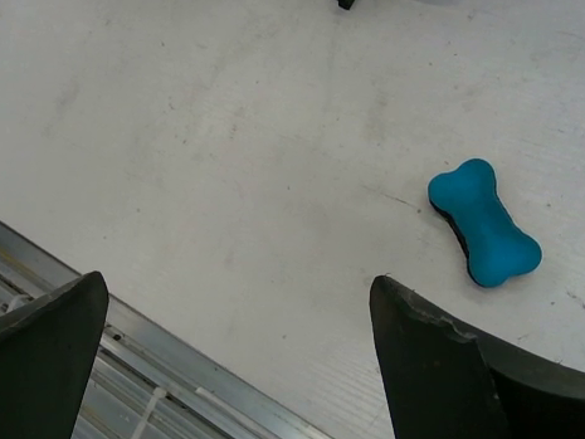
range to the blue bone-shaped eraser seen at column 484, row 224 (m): 0.29
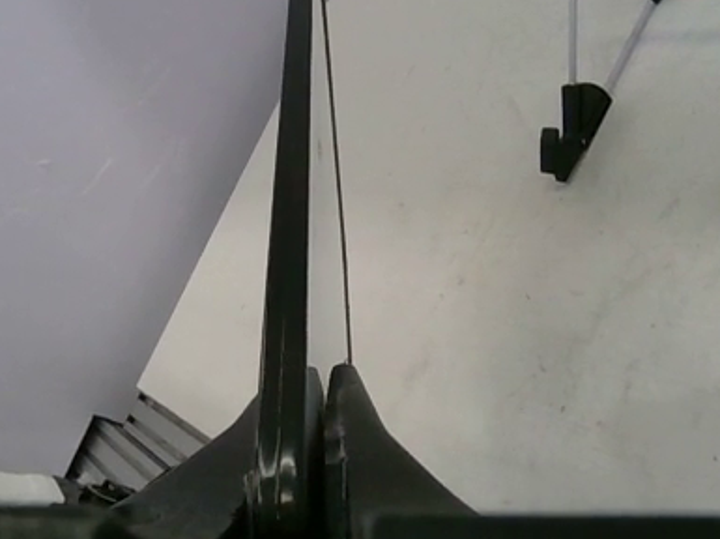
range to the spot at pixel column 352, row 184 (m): 0.74
